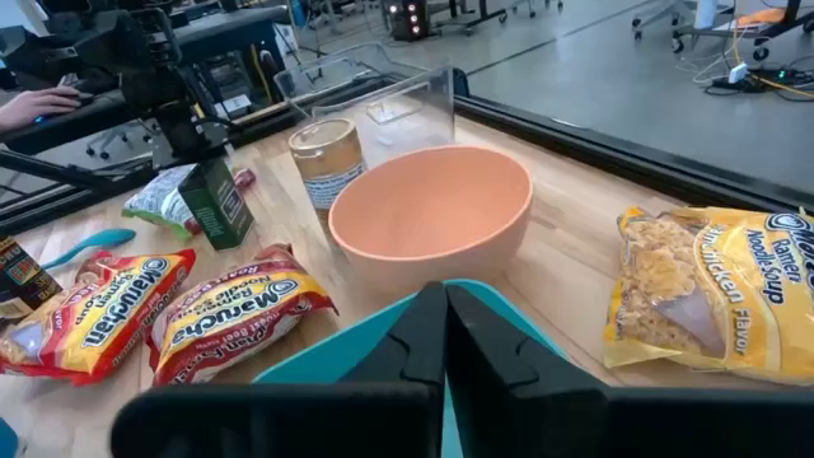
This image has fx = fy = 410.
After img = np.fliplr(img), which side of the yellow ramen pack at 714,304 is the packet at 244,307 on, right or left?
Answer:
right
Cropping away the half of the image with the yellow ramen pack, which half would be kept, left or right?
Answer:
left
